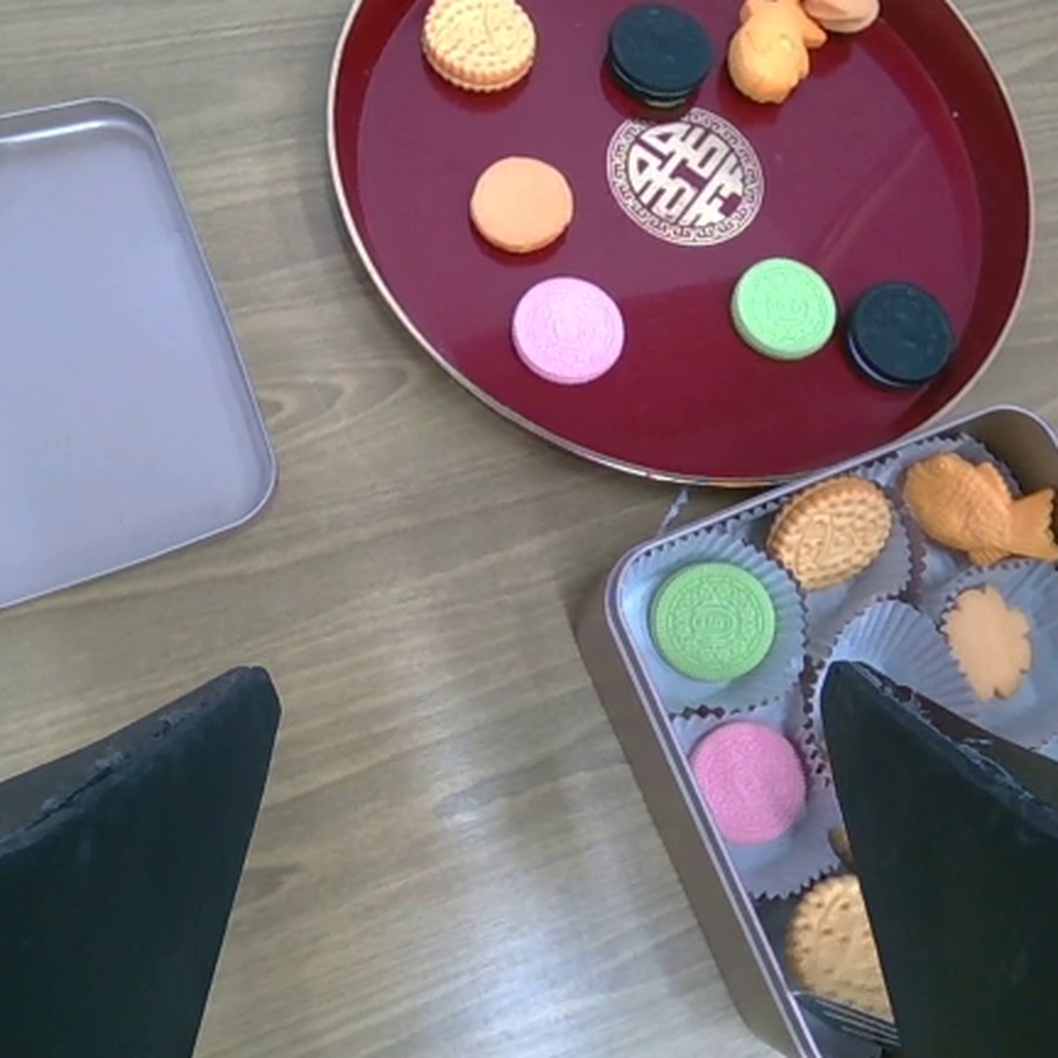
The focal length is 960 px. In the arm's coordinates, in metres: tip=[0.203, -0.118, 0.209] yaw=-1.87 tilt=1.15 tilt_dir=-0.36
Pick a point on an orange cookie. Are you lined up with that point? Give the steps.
Orange cookie: at (481, 40)
Spot straight below the gripper: (470, 769)
Offset right in the image ~ -0.003 m
Offset up in the image ~ 0.296 m
Image right, in the arm's axes = (cos(yaw), sin(yaw)) = (cos(-1.87), sin(-1.87)) = (-0.295, -0.956)
Image up, in the arm's axes = (-sin(yaw), cos(yaw)) = (0.956, -0.295)
Move = offset right * image right + offset up * image up = -0.003 * (-0.295, -0.956) + 0.296 * (0.956, -0.295) = (0.284, -0.084) m
Goal = tip + move = (0.203, -0.118) + (0.284, -0.084) = (0.487, -0.202) m
Length of the move = sqrt(0.284**2 + (-0.084)**2) = 0.296 m
Lined up (within 0.02 m)? 0.296 >= 0.02, so no
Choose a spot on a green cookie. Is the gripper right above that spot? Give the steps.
Green cookie: at (713, 618)
Spot straight below the gripper: (470, 769)
Offset right in the image ~ 0.086 m
Offset up in the image ~ 0.053 m
Image right, in the arm's axes = (cos(yaw), sin(yaw)) = (cos(-1.87), sin(-1.87)) = (-0.295, -0.956)
Image up, in the arm's axes = (-sin(yaw), cos(yaw)) = (0.956, -0.295)
Move = offset right * image right + offset up * image up = 0.086 * (-0.295, -0.956) + 0.053 * (0.956, -0.295) = (0.025, -0.098) m
Goal = tip + move = (0.203, -0.118) + (0.025, -0.098) = (0.228, -0.216) m
Length of the move = sqrt(0.025**2 + (-0.098)**2) = 0.101 m
Lined up (within 0.02 m)? 0.101 >= 0.02, so no
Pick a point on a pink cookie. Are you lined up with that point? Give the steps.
Pink cookie: at (566, 329)
Spot straight below the gripper: (470, 769)
Offset right in the image ~ 0.034 m
Offset up in the image ~ 0.169 m
Image right, in the arm's axes = (cos(yaw), sin(yaw)) = (cos(-1.87), sin(-1.87)) = (-0.295, -0.956)
Image up, in the arm's axes = (-sin(yaw), cos(yaw)) = (0.956, -0.295)
Move = offset right * image right + offset up * image up = 0.034 * (-0.295, -0.956) + 0.169 * (0.956, -0.295) = (0.152, -0.082) m
Goal = tip + move = (0.203, -0.118) + (0.152, -0.082) = (0.355, -0.200) m
Length of the move = sqrt(0.152**2 + (-0.082)**2) = 0.173 m
Lined up (within 0.02 m)? 0.173 >= 0.02, so no
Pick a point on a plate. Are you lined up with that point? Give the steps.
Plate: at (887, 170)
Spot straight below the gripper: (470, 769)
Offset right in the image ~ 0.183 m
Offset up in the image ~ 0.266 m
Image right, in the arm's axes = (cos(yaw), sin(yaw)) = (cos(-1.87), sin(-1.87)) = (-0.295, -0.956)
Image up, in the arm's axes = (-sin(yaw), cos(yaw)) = (0.956, -0.295)
Move = offset right * image right + offset up * image up = 0.183 * (-0.295, -0.956) + 0.266 * (0.956, -0.295) = (0.200, -0.253) m
Goal = tip + move = (0.203, -0.118) + (0.200, -0.253) = (0.403, -0.371) m
Length of the move = sqrt(0.200**2 + (-0.253)**2) = 0.323 m
Lined up (within 0.02 m)? 0.323 >= 0.02, so no
